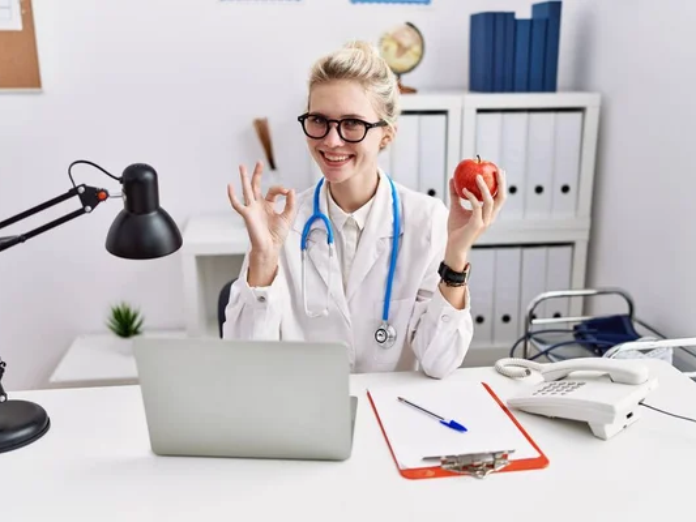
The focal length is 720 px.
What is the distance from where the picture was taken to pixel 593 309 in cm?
267

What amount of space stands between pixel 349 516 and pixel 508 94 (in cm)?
175

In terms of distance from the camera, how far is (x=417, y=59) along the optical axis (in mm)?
2596

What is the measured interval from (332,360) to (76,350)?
178cm

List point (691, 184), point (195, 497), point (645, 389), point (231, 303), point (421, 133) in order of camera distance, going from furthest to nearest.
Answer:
point (421, 133), point (691, 184), point (231, 303), point (645, 389), point (195, 497)

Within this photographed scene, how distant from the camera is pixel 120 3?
8.04 feet

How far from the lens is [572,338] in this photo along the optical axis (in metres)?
2.32

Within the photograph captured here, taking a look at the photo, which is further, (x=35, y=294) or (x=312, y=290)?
(x=35, y=294)

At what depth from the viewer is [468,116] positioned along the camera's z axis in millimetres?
2397

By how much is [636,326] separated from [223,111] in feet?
5.17

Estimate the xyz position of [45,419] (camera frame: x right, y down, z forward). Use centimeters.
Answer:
(-54, 28, 127)

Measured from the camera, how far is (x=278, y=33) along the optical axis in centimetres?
254

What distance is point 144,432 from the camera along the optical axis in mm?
1248

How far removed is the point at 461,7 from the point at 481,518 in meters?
2.05

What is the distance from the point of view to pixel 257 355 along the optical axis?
108 centimetres

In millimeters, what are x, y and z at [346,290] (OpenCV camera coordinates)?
(-3, 67, 1650)

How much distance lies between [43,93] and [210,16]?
25.1 inches

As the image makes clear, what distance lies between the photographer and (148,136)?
2.57 meters

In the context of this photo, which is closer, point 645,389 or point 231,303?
point 645,389

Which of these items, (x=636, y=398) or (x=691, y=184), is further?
(x=691, y=184)

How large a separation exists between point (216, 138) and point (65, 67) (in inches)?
22.0

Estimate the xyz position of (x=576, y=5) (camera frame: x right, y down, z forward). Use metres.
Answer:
(0.83, -0.92, 2.62)

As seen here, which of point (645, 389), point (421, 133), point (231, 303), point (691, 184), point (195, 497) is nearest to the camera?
point (195, 497)
